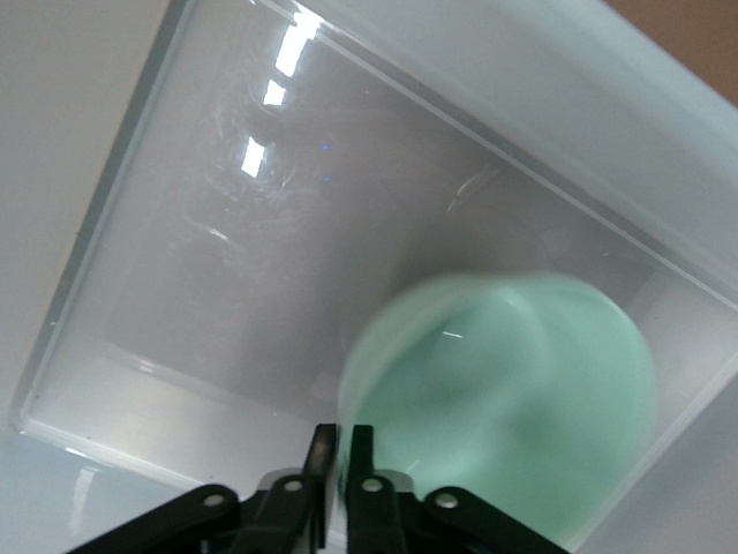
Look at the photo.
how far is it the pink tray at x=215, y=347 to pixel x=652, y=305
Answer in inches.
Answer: no pink tray in this image
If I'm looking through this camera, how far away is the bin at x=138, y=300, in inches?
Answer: roughly 8 inches
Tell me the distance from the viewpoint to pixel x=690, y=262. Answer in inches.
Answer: roughly 8 inches
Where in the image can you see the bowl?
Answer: x=506, y=404
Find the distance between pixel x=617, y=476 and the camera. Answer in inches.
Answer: roughly 7 inches
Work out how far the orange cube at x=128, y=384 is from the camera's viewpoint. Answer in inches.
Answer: can't see any orange cube
